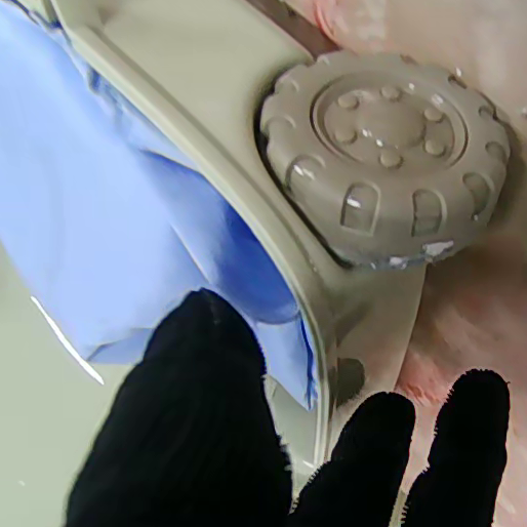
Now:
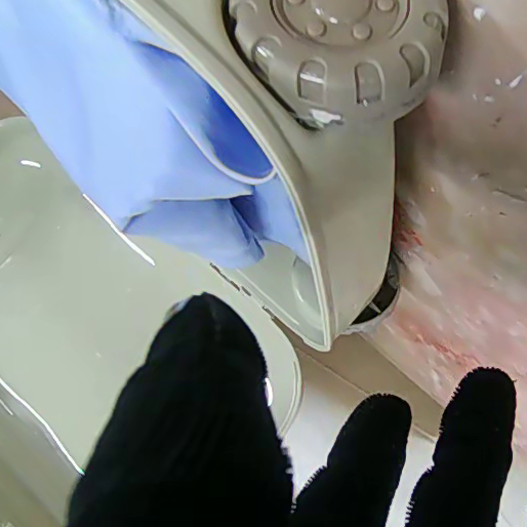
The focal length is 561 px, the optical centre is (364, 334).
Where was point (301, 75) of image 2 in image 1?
moved
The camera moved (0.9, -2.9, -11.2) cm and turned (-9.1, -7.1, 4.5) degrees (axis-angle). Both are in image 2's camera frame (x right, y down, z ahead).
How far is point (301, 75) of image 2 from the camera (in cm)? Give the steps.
Match in image 1: it moved, so can't triangulate
Depth ~ 13.8 cm
